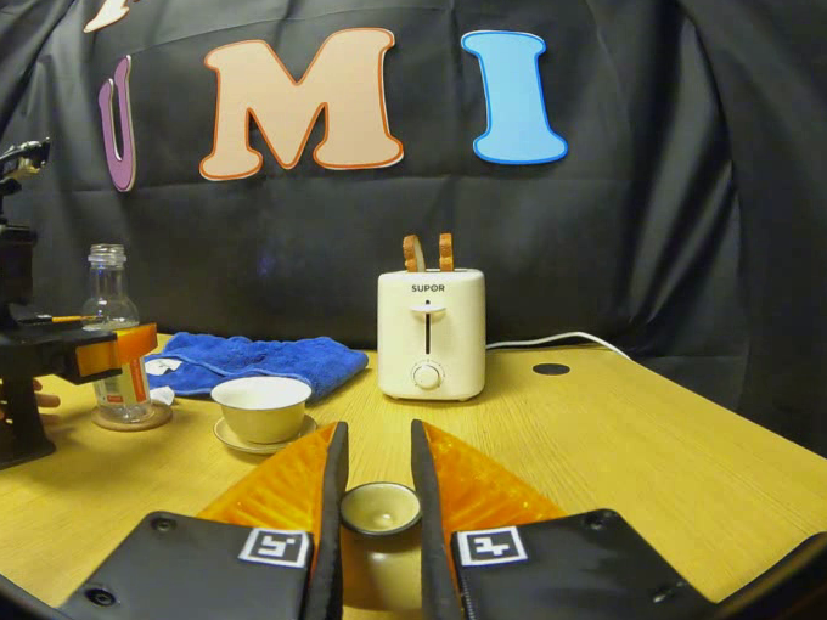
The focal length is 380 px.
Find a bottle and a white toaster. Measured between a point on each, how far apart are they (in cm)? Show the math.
Bottle: at (110, 310), depth ≈ 30.5 cm
White toaster: at (428, 300), depth ≈ 42.0 cm
Offset across the image ≈ 31.9 cm
Depth offset = 42.0 - 30.5 = 11.5 cm
Total distance = √(offset across the image² + depth offset²) = √(31.9² + 11.5²) = 33.9 cm
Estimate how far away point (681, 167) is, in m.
0.525
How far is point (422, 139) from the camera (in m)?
0.633
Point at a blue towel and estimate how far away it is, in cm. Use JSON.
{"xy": [218, 359], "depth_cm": 50.4}
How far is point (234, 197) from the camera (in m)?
0.674
